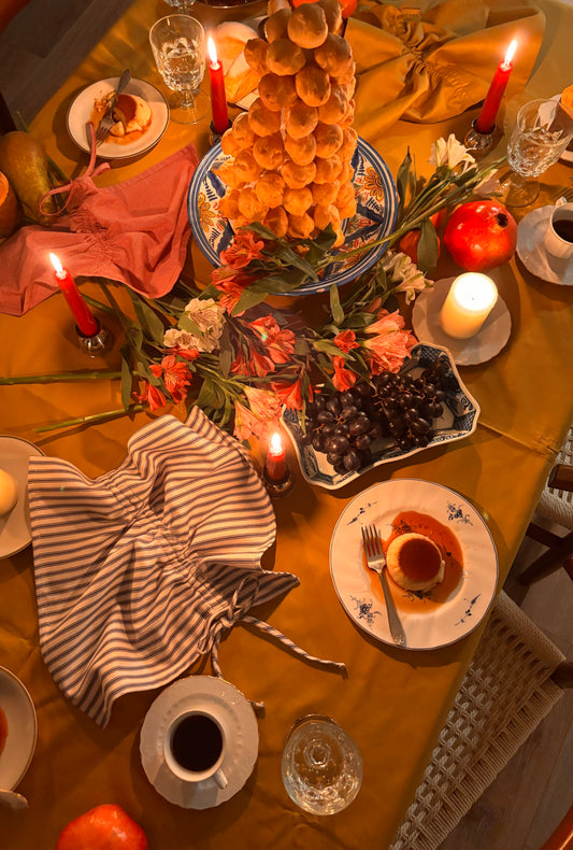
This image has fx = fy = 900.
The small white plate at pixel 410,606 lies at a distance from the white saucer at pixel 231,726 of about 24.9 cm.
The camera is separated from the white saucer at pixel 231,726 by 100.5 cm.
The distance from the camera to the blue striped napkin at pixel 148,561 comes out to 106.4 cm.
